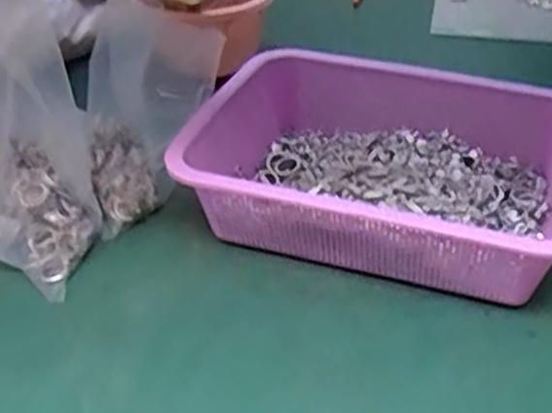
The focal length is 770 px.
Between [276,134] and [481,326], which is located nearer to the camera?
[481,326]

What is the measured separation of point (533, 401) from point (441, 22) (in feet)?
1.88

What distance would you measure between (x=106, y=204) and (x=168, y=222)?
5.2 centimetres

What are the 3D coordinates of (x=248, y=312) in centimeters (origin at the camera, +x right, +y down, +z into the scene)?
(-1.8, 7.2, 52.6)

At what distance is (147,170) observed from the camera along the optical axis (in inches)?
25.21

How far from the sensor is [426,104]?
2.270 feet

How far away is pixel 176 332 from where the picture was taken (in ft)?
1.68

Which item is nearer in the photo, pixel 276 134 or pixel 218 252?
pixel 218 252

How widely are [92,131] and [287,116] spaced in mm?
167

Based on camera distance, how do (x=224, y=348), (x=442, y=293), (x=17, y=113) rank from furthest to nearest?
1. (x=17, y=113)
2. (x=442, y=293)
3. (x=224, y=348)

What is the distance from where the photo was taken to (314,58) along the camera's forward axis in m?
0.67

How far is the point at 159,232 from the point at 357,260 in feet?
0.53

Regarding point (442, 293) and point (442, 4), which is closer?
point (442, 293)

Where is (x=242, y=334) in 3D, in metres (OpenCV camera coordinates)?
(-0.022, 0.084, 0.505)

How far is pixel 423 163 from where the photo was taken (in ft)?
2.04

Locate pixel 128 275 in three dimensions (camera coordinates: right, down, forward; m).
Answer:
(-0.108, 0.050, 0.566)

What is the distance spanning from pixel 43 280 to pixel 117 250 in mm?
58

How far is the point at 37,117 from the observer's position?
61.9 cm

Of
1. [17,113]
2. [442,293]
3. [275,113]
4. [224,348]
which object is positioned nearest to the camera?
[224,348]

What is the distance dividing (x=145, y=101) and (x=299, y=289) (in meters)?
0.20

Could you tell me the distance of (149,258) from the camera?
22.83 inches

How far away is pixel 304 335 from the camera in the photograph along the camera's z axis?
20.02 inches

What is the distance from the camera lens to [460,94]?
687 millimetres
